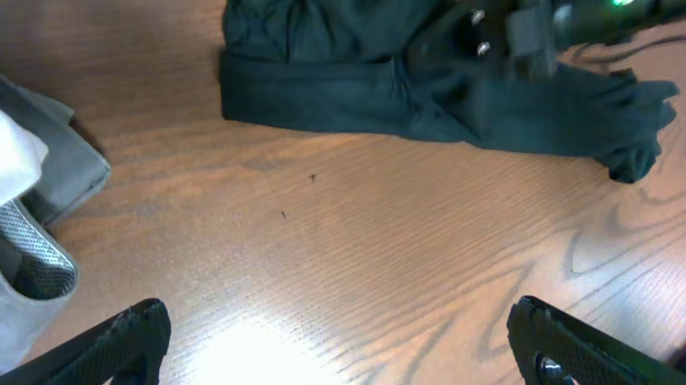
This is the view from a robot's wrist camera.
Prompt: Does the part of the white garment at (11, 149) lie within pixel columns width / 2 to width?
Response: no

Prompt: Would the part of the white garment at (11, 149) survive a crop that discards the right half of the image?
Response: yes

